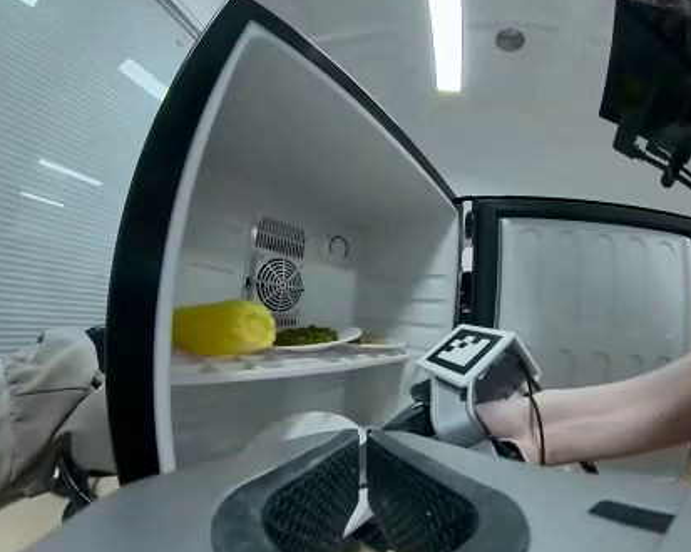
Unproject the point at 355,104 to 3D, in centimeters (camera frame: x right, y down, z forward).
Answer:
(0.7, -15.3, 20.6)

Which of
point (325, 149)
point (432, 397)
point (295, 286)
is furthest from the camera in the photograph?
point (295, 286)

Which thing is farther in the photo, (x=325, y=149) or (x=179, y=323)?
(x=325, y=149)

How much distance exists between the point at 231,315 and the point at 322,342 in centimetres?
11.3

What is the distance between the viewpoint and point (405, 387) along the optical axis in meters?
0.391

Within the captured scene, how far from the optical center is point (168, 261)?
0.106m

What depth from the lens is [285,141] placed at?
0.834 ft

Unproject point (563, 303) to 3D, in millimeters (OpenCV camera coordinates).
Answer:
(314, 33, 292)

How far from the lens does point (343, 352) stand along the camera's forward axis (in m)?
0.283

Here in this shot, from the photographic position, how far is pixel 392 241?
18.02 inches

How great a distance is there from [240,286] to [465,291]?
1.090 feet

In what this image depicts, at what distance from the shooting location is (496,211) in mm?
353

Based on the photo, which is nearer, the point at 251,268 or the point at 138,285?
the point at 138,285

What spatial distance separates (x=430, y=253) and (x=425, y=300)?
79mm

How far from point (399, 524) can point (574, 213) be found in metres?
0.444

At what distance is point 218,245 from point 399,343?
11.62 inches

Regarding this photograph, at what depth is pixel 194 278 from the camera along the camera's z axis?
296mm

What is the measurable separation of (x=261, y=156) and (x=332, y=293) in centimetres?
26.0

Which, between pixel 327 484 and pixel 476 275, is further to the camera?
pixel 476 275

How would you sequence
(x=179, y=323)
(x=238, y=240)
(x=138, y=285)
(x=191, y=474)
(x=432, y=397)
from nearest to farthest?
(x=191, y=474)
(x=138, y=285)
(x=432, y=397)
(x=179, y=323)
(x=238, y=240)

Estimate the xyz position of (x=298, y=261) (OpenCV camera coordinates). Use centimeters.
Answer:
(-7.6, -2.4, 40.9)

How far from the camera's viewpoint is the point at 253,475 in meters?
0.062

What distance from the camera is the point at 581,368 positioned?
26.1cm
